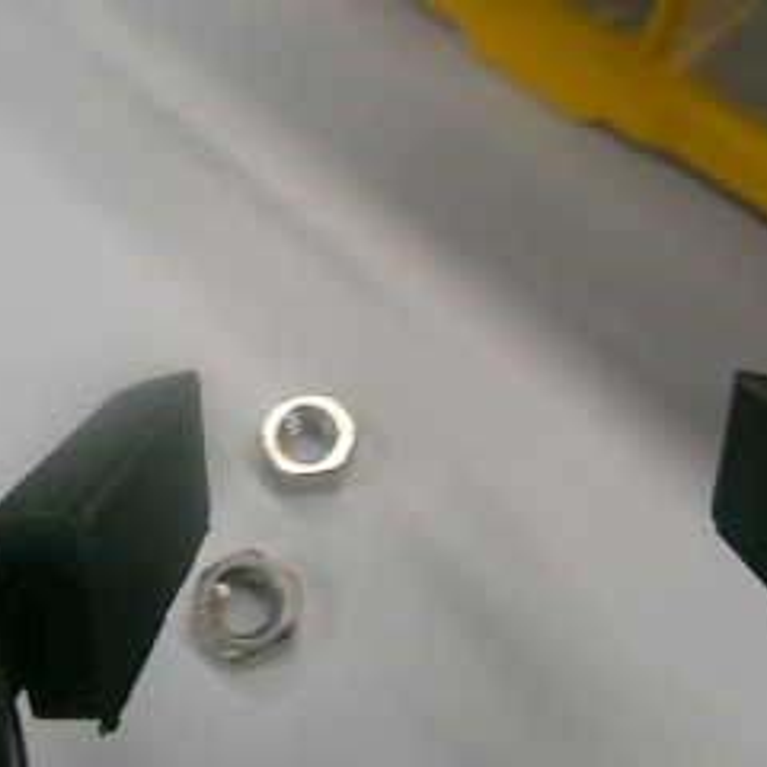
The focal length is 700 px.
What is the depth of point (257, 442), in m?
0.175
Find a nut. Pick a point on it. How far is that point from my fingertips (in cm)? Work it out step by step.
Where the fingertips would meet: pixel (450, 423), depth ≈ 11.2 cm
Nut: pixel (254, 573), depth ≈ 15.2 cm
Forward = object depth − fingertip depth = 15.2 − 11.2 = 4.0 cm
Right of the fingertips ≈ -4.0 cm
Down from the fingertips ≈ 3.5 cm
Total distance = √(forward² + right² + down²) = √(4.0² + (-4.0)² + 3.5²) = 6.7 cm
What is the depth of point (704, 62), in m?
0.203
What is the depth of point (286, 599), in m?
0.150
